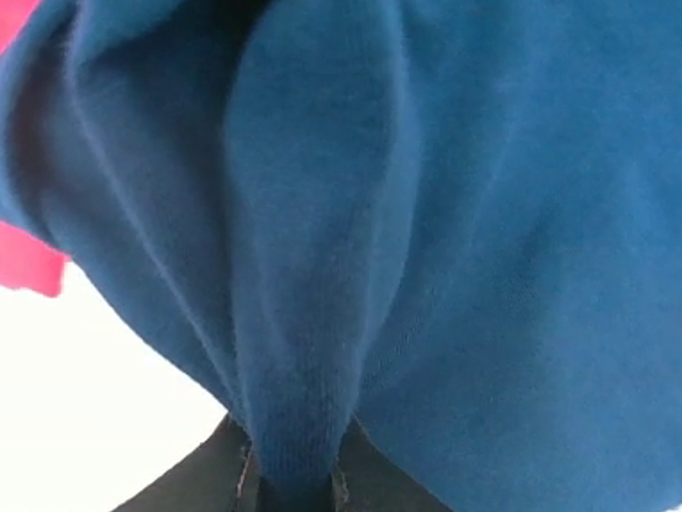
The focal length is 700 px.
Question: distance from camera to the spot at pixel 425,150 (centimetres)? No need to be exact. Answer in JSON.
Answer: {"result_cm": 16}

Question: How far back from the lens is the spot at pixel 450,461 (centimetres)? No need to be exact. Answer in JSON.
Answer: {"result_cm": 17}

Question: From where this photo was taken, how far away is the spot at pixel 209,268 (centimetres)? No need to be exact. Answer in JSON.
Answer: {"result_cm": 12}

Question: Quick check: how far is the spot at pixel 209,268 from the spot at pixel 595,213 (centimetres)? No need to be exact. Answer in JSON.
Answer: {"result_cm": 10}

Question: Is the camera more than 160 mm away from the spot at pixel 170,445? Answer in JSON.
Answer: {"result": true}

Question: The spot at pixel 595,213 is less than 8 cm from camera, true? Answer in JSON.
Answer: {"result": false}

